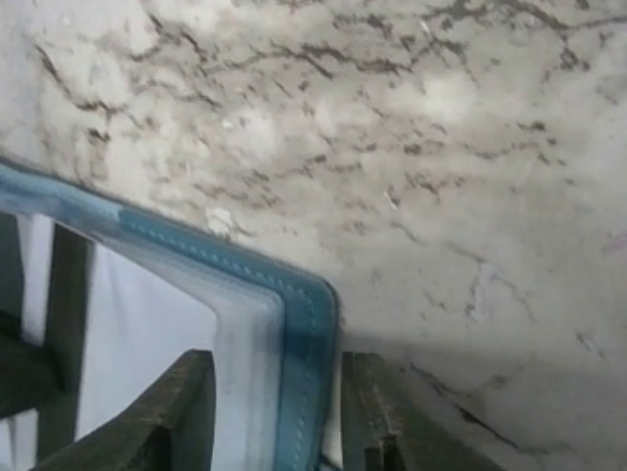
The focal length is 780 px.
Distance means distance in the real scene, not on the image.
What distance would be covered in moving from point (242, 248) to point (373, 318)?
33 millimetres

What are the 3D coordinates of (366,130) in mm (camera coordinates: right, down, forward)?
(9, -18, 136)

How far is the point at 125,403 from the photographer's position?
0.185 metres

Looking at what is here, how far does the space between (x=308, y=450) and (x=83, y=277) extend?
2.58 inches

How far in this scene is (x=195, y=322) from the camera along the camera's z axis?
163 millimetres

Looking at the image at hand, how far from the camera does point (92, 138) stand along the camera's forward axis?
180mm

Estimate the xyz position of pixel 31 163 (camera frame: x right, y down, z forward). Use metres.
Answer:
(-0.071, -0.018, 0.197)

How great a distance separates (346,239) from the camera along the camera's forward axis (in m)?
0.145

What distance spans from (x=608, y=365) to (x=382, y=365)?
37mm

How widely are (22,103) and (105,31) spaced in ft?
0.125

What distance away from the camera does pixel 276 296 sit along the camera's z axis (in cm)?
15.5

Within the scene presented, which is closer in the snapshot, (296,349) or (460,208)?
(460,208)

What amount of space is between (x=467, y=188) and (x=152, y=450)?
6.5 cm

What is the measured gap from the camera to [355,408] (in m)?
0.135

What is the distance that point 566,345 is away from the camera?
12.5 centimetres

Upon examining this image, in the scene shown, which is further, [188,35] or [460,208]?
[188,35]

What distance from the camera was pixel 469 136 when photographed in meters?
0.125

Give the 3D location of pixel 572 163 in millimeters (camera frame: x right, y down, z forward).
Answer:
(38, -11, 116)

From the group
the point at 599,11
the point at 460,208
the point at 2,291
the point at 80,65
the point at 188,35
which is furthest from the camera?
the point at 2,291

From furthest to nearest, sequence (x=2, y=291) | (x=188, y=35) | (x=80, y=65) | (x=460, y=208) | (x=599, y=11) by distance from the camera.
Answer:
(x=2, y=291) → (x=80, y=65) → (x=188, y=35) → (x=460, y=208) → (x=599, y=11)

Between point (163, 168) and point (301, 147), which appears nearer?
point (301, 147)

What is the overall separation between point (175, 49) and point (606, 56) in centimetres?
8.4

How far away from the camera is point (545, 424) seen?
0.132 m
